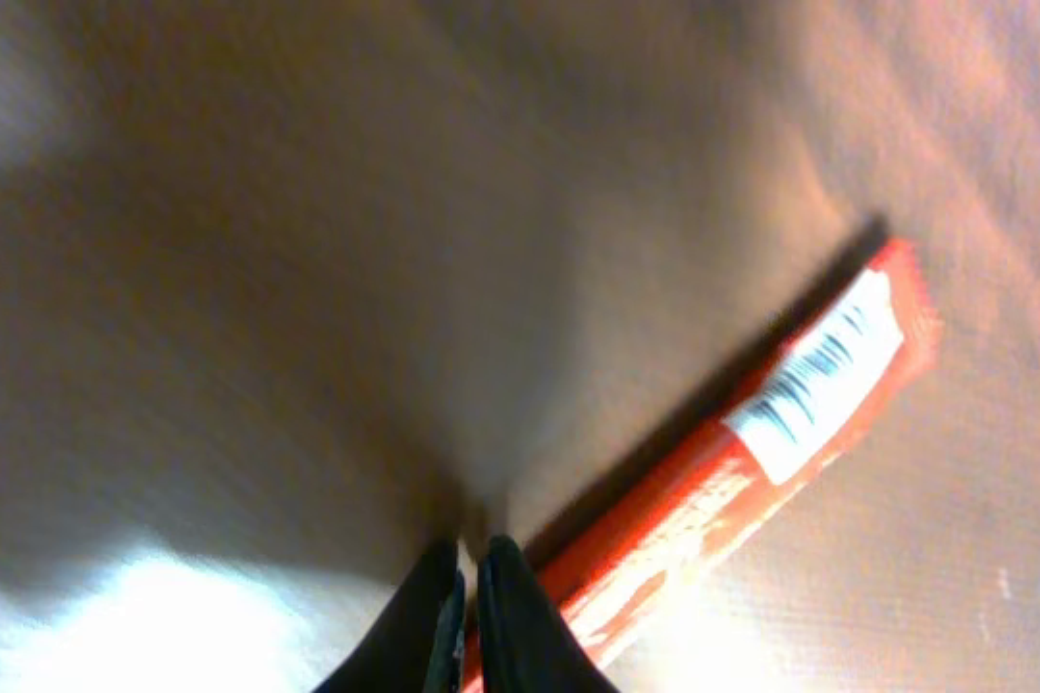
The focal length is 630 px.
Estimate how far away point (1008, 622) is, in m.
0.189
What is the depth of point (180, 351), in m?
0.068
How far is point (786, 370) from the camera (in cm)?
10.2
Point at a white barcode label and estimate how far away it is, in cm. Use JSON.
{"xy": [819, 385], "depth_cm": 10.3}
